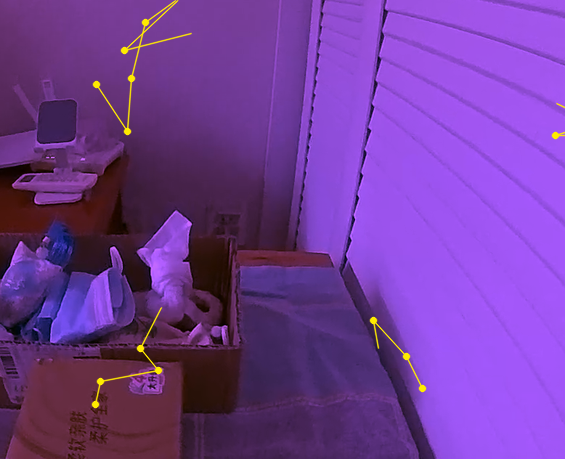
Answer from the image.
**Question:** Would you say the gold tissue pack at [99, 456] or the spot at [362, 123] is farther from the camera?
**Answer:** The spot at [362, 123].

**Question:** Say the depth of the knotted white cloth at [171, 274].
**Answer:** 39.3 cm.

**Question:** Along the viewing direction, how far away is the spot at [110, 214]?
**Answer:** 80.8 cm.

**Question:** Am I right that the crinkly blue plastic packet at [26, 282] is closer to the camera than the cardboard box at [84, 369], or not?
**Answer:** No.

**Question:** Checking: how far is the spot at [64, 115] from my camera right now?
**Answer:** 78.4 cm.

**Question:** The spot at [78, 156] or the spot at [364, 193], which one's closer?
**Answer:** The spot at [364, 193].

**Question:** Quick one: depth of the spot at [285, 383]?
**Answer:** 39.2 cm.

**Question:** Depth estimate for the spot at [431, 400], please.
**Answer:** 37.7 cm.

